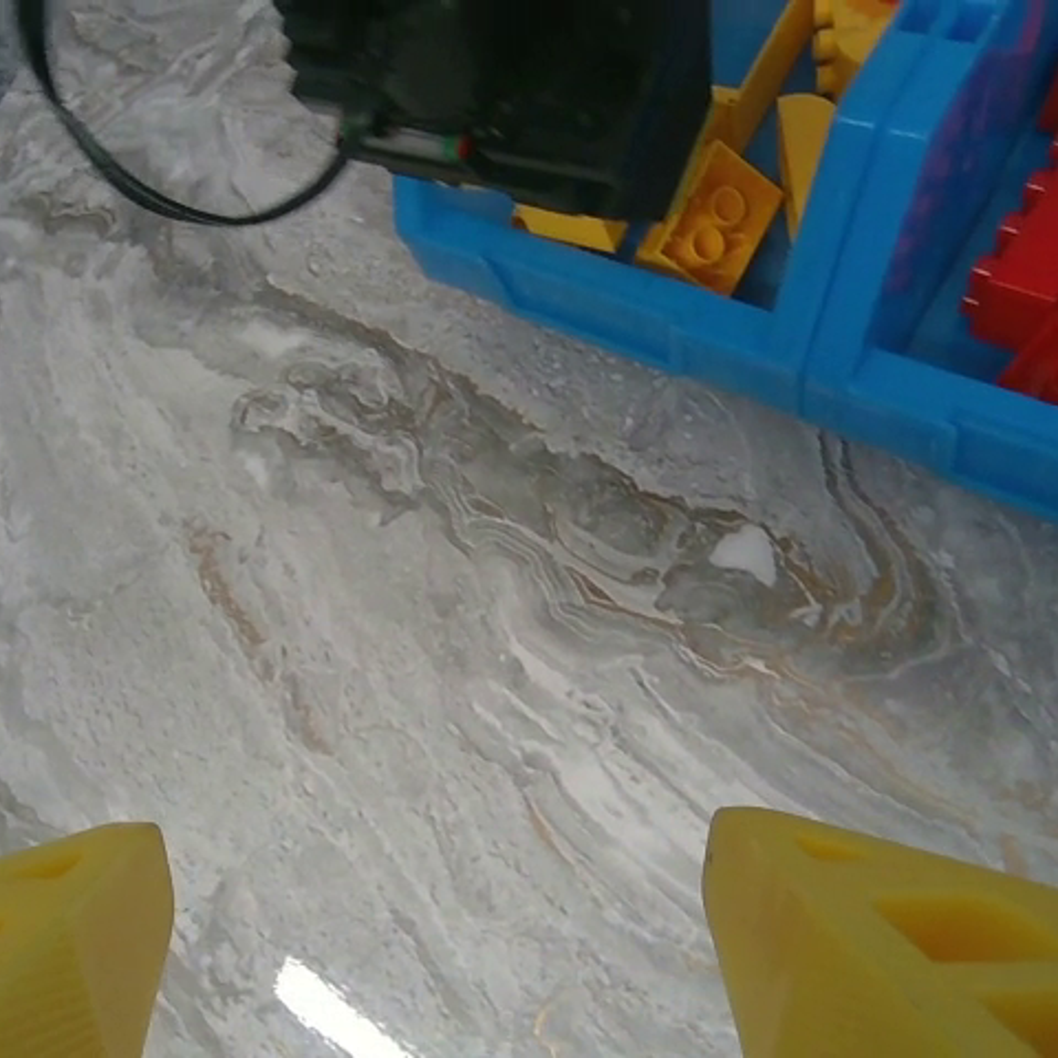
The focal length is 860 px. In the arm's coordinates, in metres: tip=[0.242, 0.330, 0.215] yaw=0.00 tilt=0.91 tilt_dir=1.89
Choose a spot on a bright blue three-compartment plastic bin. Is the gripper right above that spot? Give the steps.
Bright blue three-compartment plastic bin: pixel (843, 331)
Spot straight below the gripper: (677, 878)
Error right in the image: about 0.069 m
Error up in the image: about 0.131 m
Image right, in the arm's axes = (cos(yaw), sin(yaw)) = (cos(0.00), sin(0.00)) = (1.000, 0.000)
Image up, in the arm's axes = (-sin(yaw), cos(yaw)) = (0.000, 1.000)
Move = error right * image right + error up * image up = 0.069 * (1.000, 0.000) + 0.131 * (0.000, 1.000) = (0.069, 0.131) m
New position = tip + move = (0.242, 0.330) + (0.069, 0.131) = (0.311, 0.461) m
Distance to move = sqrt(0.069^2 + 0.131^2) = 0.148 m
Lined up (within 0.02 m)? 0.148 >= 0.02, so no
